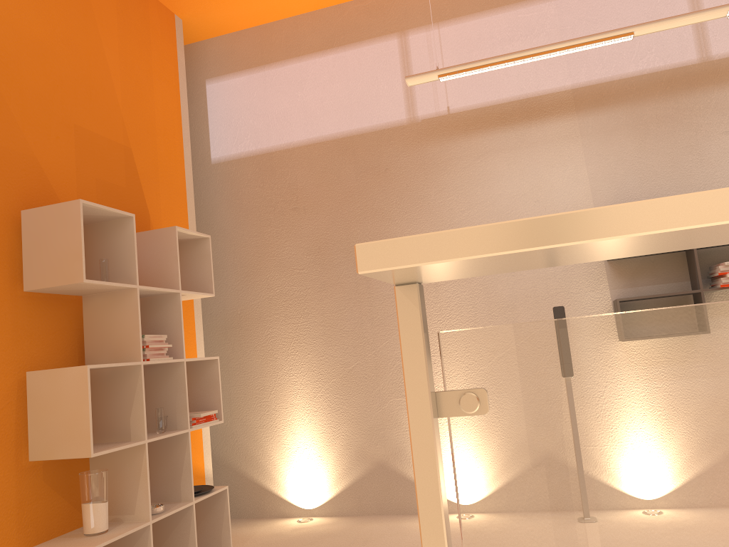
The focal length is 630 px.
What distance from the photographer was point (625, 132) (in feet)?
13.8

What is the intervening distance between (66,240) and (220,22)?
2.74 meters

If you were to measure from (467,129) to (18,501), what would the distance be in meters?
3.53

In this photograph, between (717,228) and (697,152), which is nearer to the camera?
(717,228)

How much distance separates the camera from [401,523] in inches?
166

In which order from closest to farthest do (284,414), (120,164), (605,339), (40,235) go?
(605,339) → (40,235) → (120,164) → (284,414)

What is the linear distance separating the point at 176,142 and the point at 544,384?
4.35 metres

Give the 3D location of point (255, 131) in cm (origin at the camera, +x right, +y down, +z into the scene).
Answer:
(-87, -113, 504)

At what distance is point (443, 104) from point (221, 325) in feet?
7.86

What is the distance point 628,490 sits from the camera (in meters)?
0.69

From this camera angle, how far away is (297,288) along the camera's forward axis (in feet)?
15.8

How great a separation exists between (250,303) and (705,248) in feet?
10.5

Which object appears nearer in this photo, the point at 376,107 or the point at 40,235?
the point at 40,235

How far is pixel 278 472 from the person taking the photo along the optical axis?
4721 mm

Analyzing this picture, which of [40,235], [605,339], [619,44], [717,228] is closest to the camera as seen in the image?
[717,228]

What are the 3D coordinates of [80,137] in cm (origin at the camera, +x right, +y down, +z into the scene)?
(-164, -78, 364)

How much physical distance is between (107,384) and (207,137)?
2507mm

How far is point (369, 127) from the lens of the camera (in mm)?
4757

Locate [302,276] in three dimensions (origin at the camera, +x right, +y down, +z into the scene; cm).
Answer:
(-47, 2, 481)

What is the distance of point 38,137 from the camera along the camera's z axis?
3331 mm

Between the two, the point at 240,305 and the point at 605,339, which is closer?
the point at 605,339

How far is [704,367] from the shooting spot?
2.22ft

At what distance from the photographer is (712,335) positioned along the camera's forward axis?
676mm
